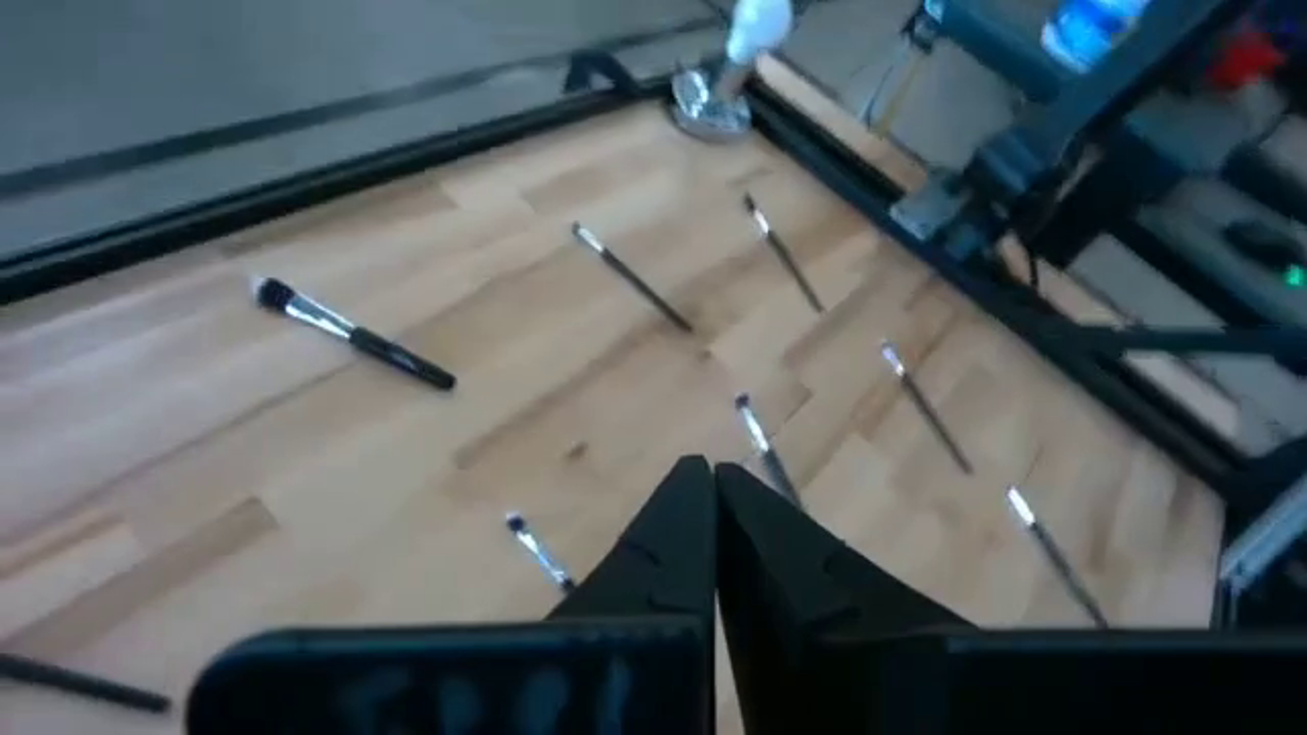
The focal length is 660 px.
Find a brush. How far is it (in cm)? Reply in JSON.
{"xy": [278, 297], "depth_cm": 43.1}
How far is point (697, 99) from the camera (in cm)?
72.9
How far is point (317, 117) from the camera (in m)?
1.831
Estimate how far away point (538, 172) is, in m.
0.604
